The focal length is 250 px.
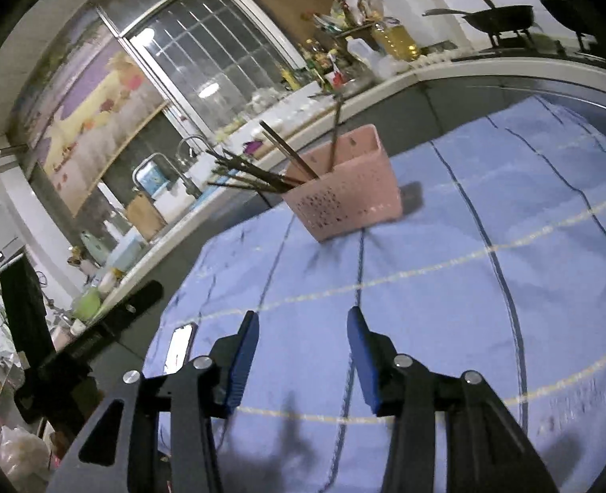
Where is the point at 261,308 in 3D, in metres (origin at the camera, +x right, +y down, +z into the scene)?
(-0.064, 0.095, 0.366)

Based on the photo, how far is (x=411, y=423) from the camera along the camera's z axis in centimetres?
4.7

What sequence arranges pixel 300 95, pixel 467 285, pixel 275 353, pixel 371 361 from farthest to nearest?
pixel 300 95 > pixel 275 353 > pixel 467 285 > pixel 371 361

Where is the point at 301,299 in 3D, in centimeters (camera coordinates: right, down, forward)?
(-0.3, 7.3, 33.3)

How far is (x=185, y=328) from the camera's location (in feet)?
1.427

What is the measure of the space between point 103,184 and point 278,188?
1.514 meters

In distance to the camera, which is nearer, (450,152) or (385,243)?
(385,243)

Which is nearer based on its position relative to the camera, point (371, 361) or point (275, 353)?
point (371, 361)

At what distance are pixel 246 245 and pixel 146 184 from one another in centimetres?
103.7

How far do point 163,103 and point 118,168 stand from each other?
1.640ft

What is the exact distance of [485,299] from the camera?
18.0 cm

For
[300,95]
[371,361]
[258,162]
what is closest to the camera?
[371,361]

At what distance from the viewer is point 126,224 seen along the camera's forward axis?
1.280 meters

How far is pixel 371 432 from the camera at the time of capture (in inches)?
6.32

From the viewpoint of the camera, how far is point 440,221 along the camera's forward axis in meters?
0.280

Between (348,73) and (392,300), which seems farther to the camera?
(348,73)

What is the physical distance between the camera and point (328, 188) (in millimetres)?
330

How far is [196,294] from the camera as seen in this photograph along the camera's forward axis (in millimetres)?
527

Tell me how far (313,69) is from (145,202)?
1.204m

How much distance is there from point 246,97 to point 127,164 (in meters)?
0.840

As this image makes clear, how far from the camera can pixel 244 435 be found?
0.712 feet

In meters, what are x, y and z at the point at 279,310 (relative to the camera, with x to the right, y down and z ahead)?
(-0.034, 0.091, 0.341)

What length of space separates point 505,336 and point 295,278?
11.56 inches
